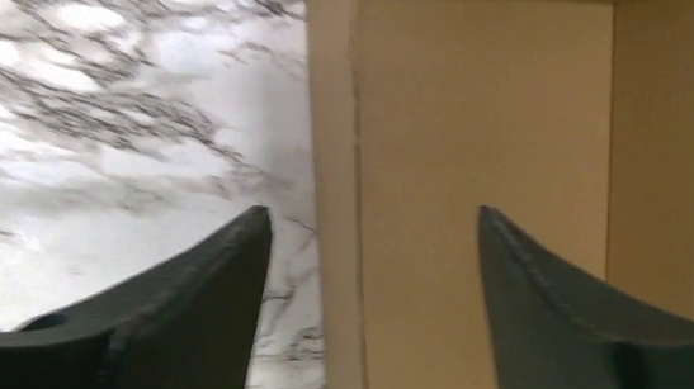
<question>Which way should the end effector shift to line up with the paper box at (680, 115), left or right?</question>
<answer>right</answer>
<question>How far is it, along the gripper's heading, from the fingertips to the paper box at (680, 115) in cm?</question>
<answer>10.7 cm</answer>
